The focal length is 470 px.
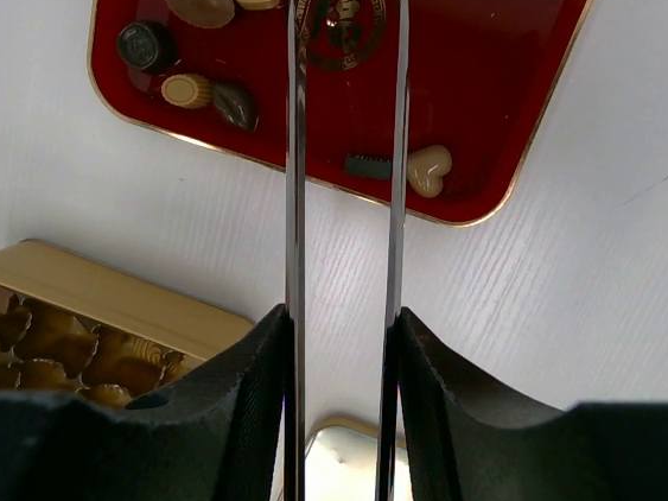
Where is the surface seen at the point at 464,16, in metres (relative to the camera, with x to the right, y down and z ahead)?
(0.068, -0.122, 0.239)

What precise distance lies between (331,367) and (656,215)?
21.6 centimetres

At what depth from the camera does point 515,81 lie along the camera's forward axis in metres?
0.244

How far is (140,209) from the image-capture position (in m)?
0.295

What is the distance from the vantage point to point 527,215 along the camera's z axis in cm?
26.4

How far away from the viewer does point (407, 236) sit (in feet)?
0.908

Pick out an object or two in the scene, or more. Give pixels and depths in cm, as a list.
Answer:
- cream heart (431,169): 25.3 cm
- red tray (481,93): 24.8 cm

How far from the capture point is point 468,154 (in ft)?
0.847

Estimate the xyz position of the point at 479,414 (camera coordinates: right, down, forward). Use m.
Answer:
(0.020, 0.023, 0.063)

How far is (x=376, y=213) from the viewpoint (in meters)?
0.275

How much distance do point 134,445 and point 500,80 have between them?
0.829 feet

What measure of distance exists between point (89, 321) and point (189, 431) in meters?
0.271

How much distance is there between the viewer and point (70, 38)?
27.0 cm

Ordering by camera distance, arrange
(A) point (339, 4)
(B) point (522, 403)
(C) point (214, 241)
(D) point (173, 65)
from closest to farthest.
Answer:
(B) point (522, 403) < (A) point (339, 4) < (D) point (173, 65) < (C) point (214, 241)

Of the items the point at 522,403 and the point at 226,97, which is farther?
the point at 226,97

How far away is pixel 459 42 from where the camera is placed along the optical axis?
24.3cm

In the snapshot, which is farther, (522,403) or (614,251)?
(614,251)
